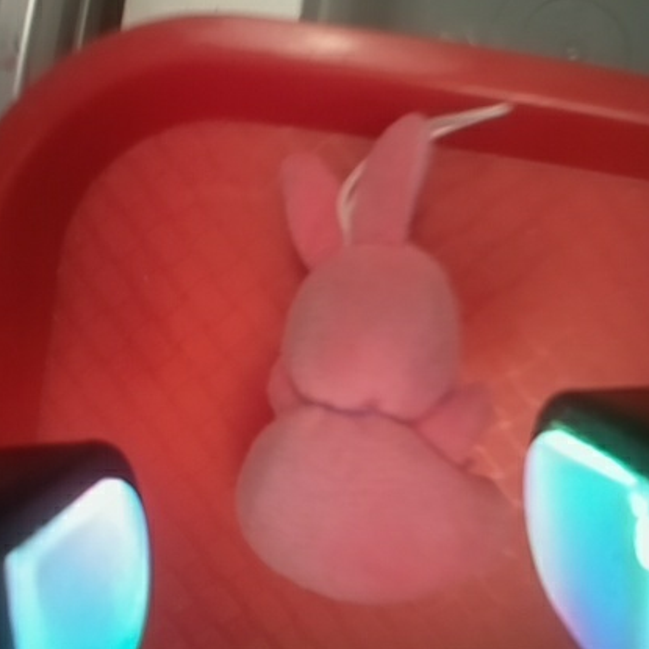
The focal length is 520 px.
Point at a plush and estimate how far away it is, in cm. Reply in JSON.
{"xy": [365, 507], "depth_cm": 7.5}
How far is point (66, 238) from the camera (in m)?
0.112
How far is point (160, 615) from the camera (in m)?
0.111
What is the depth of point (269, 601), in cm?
11.1
